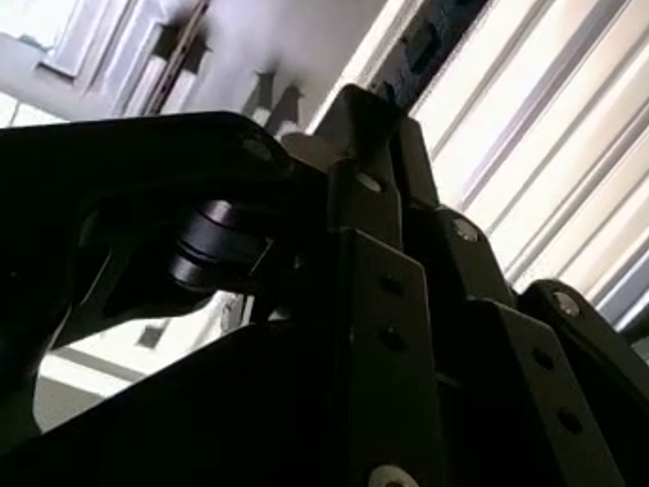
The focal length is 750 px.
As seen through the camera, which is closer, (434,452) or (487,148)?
(434,452)

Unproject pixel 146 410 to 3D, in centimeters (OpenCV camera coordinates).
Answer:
(-1.7, 1.6, 7.4)

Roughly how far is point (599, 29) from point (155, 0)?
0.493 ft

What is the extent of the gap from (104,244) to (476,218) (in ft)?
0.72

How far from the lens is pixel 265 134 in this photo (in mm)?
115

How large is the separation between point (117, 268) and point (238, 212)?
0.73 inches

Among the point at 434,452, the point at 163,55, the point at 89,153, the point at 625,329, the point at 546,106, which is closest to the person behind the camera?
the point at 434,452

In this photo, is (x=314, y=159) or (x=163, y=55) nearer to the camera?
(x=314, y=159)

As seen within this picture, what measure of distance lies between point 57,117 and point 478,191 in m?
0.16

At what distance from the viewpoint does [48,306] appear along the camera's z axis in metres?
0.07

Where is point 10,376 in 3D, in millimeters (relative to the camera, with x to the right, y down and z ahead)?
(-30, 12, 72)

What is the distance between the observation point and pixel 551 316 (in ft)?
0.37

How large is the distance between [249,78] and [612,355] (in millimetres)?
173

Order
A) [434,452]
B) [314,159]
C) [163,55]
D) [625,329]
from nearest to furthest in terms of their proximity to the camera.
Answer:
1. [434,452]
2. [314,159]
3. [163,55]
4. [625,329]

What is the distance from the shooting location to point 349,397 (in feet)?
0.23

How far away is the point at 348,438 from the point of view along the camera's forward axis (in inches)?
2.63

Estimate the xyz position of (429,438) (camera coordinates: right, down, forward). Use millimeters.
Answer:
(10, 18, 72)

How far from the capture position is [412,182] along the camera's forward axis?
0.422 feet

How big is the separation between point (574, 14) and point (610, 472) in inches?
8.09

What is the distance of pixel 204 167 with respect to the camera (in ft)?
0.33

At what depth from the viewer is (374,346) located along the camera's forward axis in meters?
0.08

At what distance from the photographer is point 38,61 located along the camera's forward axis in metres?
0.23

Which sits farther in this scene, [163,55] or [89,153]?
[163,55]
